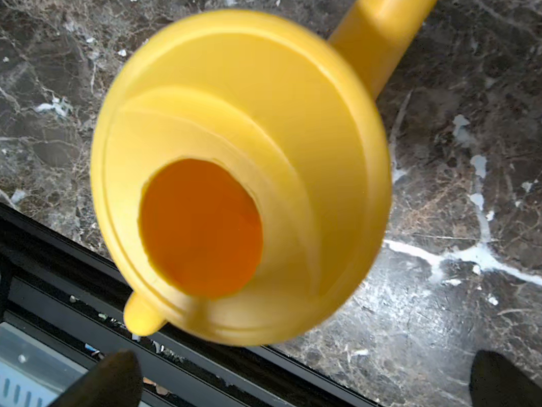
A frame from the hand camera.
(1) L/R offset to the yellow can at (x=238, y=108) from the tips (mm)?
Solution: From here, 18 millimeters left.
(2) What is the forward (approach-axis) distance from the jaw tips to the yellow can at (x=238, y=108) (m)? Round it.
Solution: Close to 0.03 meters.
